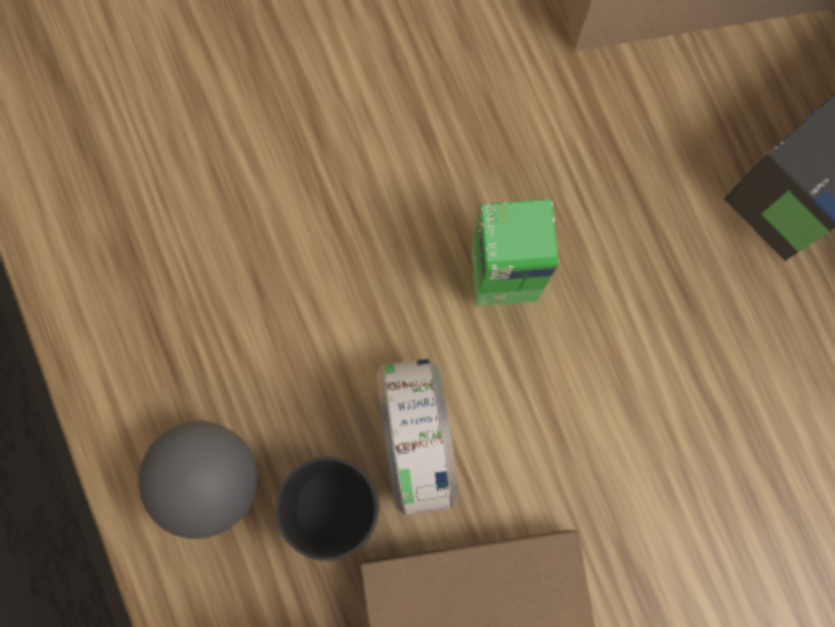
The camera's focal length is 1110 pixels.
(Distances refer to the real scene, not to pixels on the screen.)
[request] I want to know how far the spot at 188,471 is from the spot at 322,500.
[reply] 9 cm
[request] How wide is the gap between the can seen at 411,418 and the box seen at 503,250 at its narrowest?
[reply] 5 cm
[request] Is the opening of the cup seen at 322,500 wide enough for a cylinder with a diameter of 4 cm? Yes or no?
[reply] Yes
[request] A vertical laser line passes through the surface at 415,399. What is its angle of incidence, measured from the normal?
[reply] 24 deg
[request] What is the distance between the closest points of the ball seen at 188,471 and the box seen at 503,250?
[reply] 16 cm
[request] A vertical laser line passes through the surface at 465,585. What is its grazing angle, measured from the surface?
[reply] 90 deg
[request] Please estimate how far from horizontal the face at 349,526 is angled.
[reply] 0 deg
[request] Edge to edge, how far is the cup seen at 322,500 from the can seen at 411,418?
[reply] 1 cm
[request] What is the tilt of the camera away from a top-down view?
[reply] 10 deg
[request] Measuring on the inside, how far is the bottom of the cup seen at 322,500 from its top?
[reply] 6 cm
